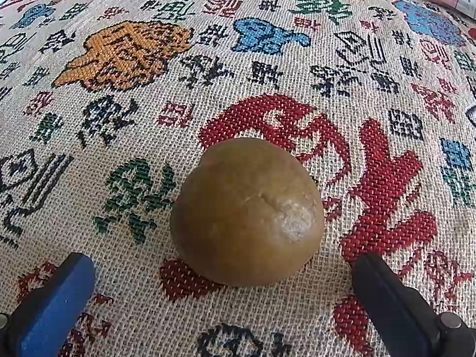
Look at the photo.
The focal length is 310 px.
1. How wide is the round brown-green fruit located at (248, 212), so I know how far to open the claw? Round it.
Approximately 5 centimeters.
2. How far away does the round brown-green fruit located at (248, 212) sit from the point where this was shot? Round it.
Maybe 8 centimeters.
